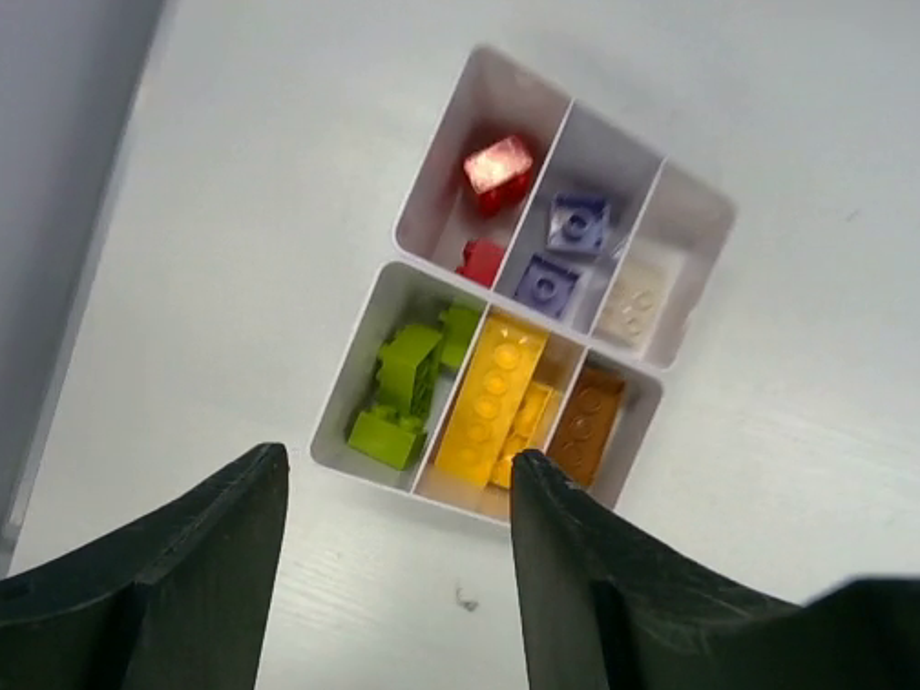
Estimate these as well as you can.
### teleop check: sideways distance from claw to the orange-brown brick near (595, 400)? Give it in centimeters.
10.1 cm right.

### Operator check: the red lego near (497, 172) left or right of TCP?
Right.

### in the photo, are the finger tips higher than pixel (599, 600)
Yes.

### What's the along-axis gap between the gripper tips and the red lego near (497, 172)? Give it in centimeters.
Approx. 22.7 cm.

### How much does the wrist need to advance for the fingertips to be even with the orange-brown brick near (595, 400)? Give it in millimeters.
Approx. 158 mm.

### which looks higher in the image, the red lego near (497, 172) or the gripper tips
The red lego near (497, 172).

